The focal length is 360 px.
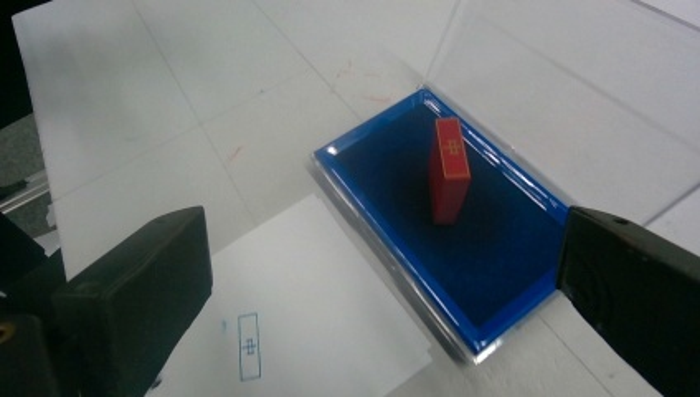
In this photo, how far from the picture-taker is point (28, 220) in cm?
108.8

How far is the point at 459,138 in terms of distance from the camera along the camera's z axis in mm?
152

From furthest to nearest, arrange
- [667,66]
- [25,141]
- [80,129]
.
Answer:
1. [25,141]
2. [80,129]
3. [667,66]

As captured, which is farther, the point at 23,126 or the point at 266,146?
the point at 23,126

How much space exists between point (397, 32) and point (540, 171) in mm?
155

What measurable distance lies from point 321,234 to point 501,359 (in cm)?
10.6

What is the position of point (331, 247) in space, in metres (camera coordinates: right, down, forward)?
(-0.010, 0.027, 0.195)

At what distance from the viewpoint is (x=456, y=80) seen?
9.76 inches

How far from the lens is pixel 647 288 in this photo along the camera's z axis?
0.220 ft

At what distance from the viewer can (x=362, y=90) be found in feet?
0.831

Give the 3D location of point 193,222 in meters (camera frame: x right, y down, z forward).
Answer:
(-0.037, 0.006, 0.085)

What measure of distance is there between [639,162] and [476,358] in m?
0.150

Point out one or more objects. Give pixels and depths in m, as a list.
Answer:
- white paper sheet (297, 315): 0.179 m
- shallow blue tray (397, 248): 0.175 m
- small red block (449, 169): 0.145 m

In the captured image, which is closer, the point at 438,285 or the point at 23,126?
the point at 438,285

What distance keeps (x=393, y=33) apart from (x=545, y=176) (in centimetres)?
15.9

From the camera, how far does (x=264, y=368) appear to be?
169 millimetres

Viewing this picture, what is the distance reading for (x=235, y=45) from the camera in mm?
294

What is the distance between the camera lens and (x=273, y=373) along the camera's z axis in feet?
0.549
